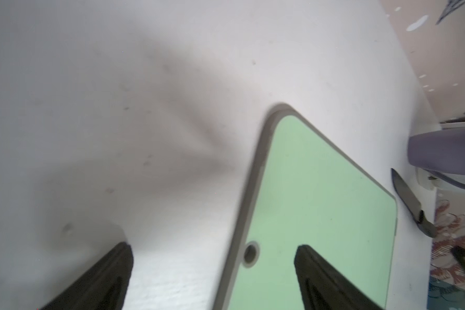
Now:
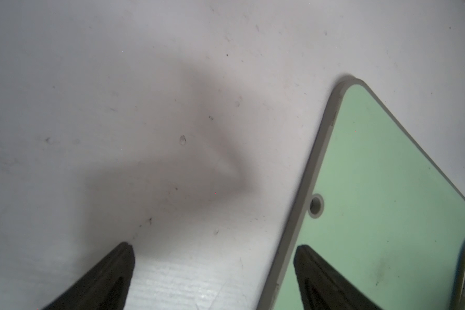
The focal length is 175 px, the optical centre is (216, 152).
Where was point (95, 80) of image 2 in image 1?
out of view
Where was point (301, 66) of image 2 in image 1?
[225, 105]
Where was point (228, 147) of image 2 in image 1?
[136, 221]
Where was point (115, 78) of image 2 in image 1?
out of view
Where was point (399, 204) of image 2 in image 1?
[337, 220]
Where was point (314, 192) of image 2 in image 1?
[248, 239]
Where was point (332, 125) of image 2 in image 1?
[263, 165]
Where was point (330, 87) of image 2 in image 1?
[261, 122]
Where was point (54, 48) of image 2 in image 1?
out of view
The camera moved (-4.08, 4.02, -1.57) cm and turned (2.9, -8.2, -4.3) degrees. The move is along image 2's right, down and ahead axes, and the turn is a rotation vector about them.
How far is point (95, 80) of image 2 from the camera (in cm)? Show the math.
Match in image 1: out of view, so can't triangulate
Estimated depth: about 8.8 cm
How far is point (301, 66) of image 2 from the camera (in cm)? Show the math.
Match in image 1: (225, 105)
Lens distortion: small, but non-square pixels can throw off triangulation
Estimated depth: about 13.8 cm
